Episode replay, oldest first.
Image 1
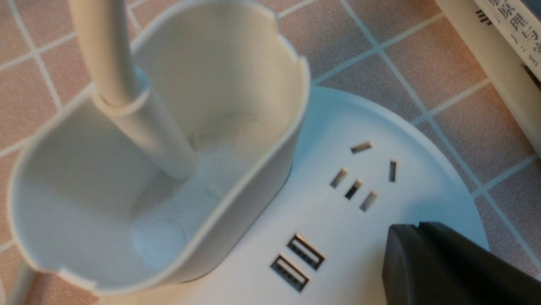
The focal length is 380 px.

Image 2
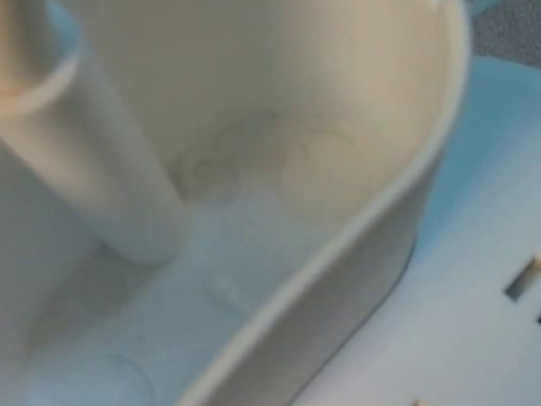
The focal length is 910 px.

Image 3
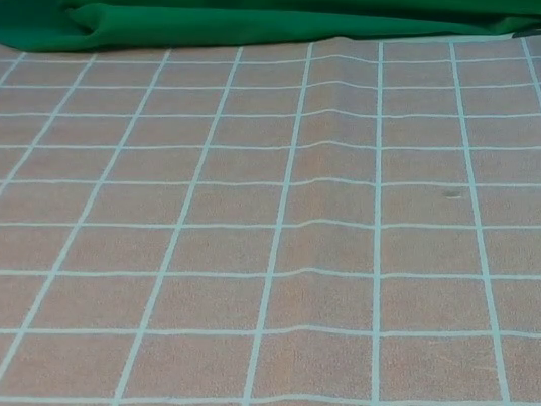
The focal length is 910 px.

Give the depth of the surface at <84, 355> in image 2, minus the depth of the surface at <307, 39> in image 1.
-5.3cm
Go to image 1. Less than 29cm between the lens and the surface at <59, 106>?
Yes
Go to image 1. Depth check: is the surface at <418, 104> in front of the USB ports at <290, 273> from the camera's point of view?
No
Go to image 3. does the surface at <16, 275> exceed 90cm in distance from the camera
No
